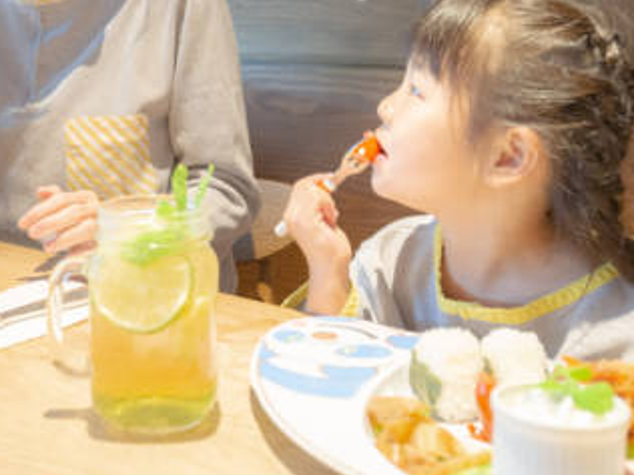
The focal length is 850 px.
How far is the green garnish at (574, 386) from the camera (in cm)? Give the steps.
Opposite edges: (548, 374), (615, 401)
Physical span: about 4.5 cm
Span in the image = sqrt((615 - 548)^2 + (401 - 374)^2) = 72 px
Depth = focal length * physical span / span in the image = 850 * 4.5 / 72 = 53.1 cm
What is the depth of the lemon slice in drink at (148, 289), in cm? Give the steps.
Opposite edges: (88, 294), (191, 294)
Physical span: about 8.2 cm
Span in the image = 191 - 88 = 103 px
Depth = focal length * physical span / span in the image = 850 * 8.2 / 103 = 67.7 cm
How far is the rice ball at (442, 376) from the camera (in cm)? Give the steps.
Opposite edges: (446, 327), (447, 423)
Physical span: about 7.8 cm
Span in the image = sqrt((447 - 446)^2 + (423 - 327)^2) = 96 px
Depth = focal length * physical span / span in the image = 850 * 7.8 / 96 = 69.1 cm
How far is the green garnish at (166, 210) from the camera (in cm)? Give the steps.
Opposite edges: (207, 168), (144, 265)
Physical span: about 9.2 cm
Span in the image = sqrt((207 - 144)^2 + (265 - 168)^2) = 116 px
Depth = focal length * physical span / span in the image = 850 * 9.2 / 116 = 67.4 cm
